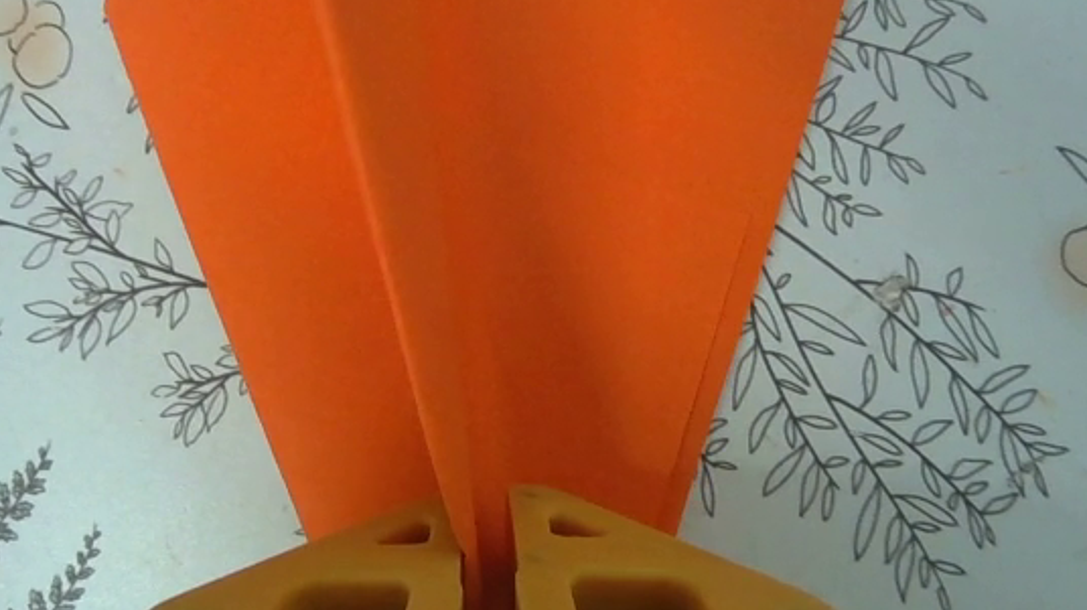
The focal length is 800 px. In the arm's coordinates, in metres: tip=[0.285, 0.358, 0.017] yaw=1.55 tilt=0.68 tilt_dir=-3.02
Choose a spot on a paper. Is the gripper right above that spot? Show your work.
Paper: at (522, 59)
Spot straight below the gripper: (492, 526)
Gap right in the image ≈ 0.005 m
Gap up in the image ≈ 0.059 m
Image right, in the arm's axes = (cos(yaw), sin(yaw)) = (cos(1.55), sin(1.55)) = (0.021, 1.000)
Image up, in the arm's axes = (-sin(yaw), cos(yaw)) = (-1.000, 0.021)
Move = gap right × image right + gap up × image up = 0.005 × (0.021, 1.000) + 0.059 × (-1.000, 0.021) = (-0.059, 0.006) m
Target = tip + move = (0.285, 0.358) + (-0.059, 0.006) = (0.226, 0.364) m
Distance to move = √((-0.059)² + 0.006²) = 0.059 m
Lined up (within 0.02 m)? 0.059 ≥ 0.02, so no
